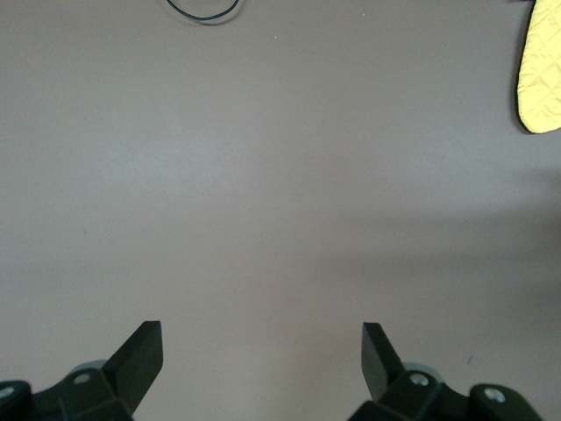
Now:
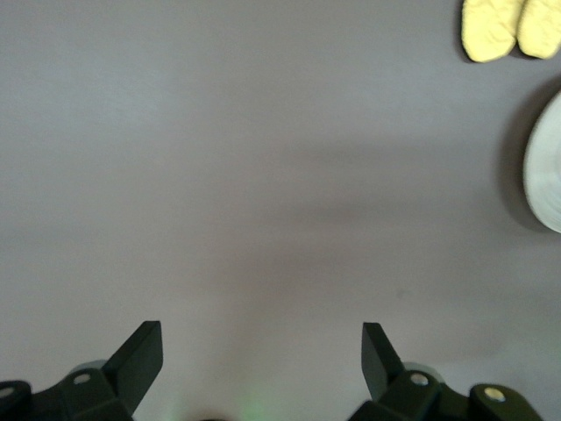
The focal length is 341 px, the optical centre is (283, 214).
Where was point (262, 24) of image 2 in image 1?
[335, 109]
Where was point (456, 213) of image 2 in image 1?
[527, 278]
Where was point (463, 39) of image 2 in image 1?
[520, 114]
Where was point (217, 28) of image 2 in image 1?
[298, 113]
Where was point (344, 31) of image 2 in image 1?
[406, 111]
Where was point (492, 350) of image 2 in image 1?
out of view
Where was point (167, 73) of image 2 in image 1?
[255, 148]
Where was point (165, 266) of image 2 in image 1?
[240, 314]
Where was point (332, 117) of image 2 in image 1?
[396, 184]
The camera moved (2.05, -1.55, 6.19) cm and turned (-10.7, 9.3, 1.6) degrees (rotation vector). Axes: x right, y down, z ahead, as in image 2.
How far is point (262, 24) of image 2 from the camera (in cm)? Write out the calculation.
Match in image 1: (335, 109)
Lens distortion: small
Without the rotation = (335, 109) rotated by (10.7, -9.3, -1.6) degrees = (277, 35)
Parallax in x = 277 − 262 = 15 px
Pixels from centre = 277 − 283 = -6 px
Depth = (focal length × move right − pixels from centre × move ahead) ÷ parallax = (341 × 2.05 − (-6) × 6.19) ÷ 15 = (699.05 − (-37.14)) ÷ 15 = 736.19 ÷ 15 = 49.1 cm
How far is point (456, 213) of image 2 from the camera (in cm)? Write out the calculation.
Match in image 1: (527, 278)
Lens distortion: small
Without the rotation = (527, 278) rotated by (10.7, -9.3, -1.6) degrees = (449, 205)
Parallax in y = 205 − 213 = -8 px, too small to triangulate
Depth by eye ≈ 62.6 cm
